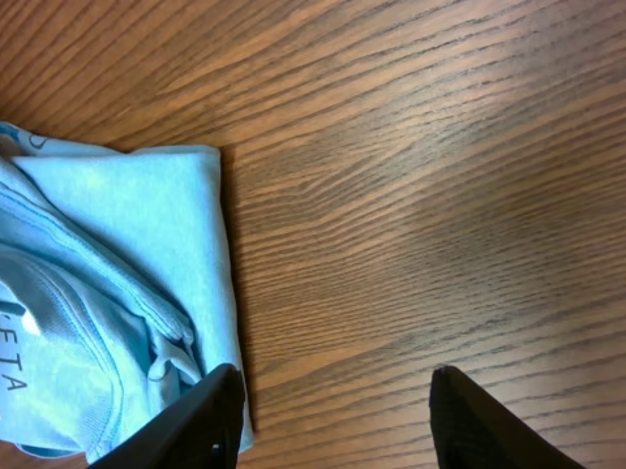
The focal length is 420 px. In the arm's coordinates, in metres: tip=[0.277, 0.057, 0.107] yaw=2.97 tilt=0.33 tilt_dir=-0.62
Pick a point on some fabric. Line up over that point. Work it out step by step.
Fabric: pixel (73, 235)
Spot straight below the gripper: (409, 240)
Offset right in the picture ~ -0.169 m
Offset up in the picture ~ -0.003 m
Picture right, in the arm's axes = (cos(yaw), sin(yaw)) = (cos(2.97), sin(2.97)) = (-0.985, 0.171)
Picture up, in the arm's axes = (-sin(yaw), cos(yaw)) = (-0.171, -0.985)
Move = offset right * picture right + offset up * picture up = -0.169 * (-0.985, 0.171) + (-0.003) * (-0.171, -0.985) = (0.167, -0.026) m
Target = tip + move = (0.277, 0.057) + (0.167, -0.026) = (0.444, 0.031) m
Distance to move = sqrt(0.167**2 + (-0.026)**2) = 0.169 m
Already lined up (within 0.02 m)? 0.169 >= 0.02, so no
